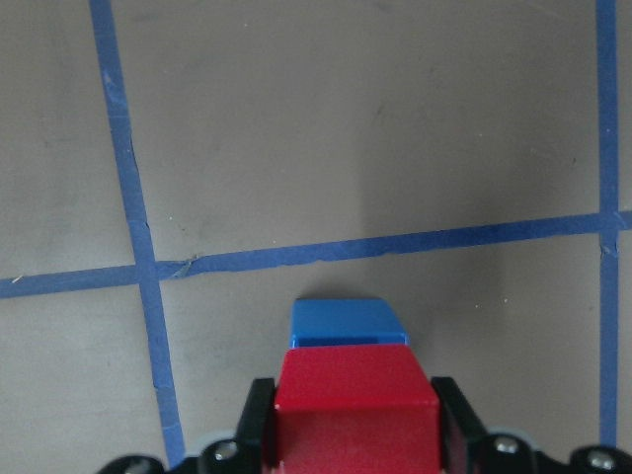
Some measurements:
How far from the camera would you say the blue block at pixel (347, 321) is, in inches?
8.0 in
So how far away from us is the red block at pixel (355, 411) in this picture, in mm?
136 mm
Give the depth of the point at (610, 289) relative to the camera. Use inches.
9.5 in
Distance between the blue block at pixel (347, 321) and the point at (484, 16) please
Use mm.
158 mm
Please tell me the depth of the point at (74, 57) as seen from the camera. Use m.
0.215 m
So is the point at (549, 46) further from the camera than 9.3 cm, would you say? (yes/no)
Yes
